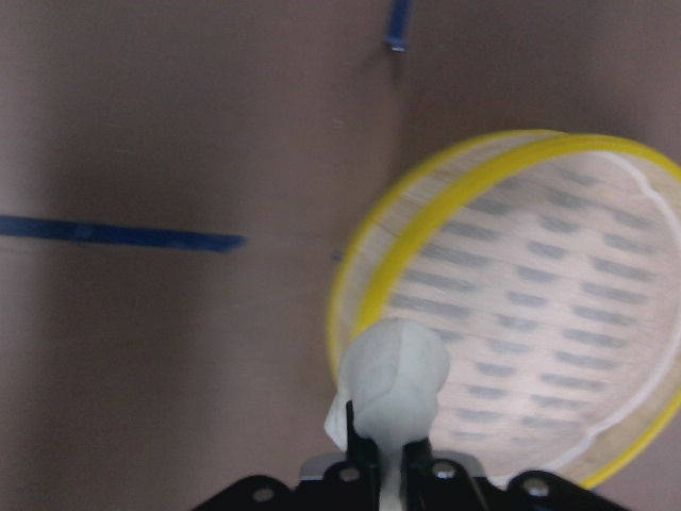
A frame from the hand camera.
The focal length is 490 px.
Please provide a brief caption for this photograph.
Gripper holding white material near a round container
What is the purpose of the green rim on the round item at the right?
The rim is yellow, not green.
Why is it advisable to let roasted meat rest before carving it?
Resting helps the meat retain its juices when it is carved.
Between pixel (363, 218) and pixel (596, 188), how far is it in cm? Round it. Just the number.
13
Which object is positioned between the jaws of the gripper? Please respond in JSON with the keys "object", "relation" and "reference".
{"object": "bunched white material", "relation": "between", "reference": "gripper jaws"}
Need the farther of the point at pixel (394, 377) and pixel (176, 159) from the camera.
pixel (176, 159)
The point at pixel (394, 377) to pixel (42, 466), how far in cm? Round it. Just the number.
24
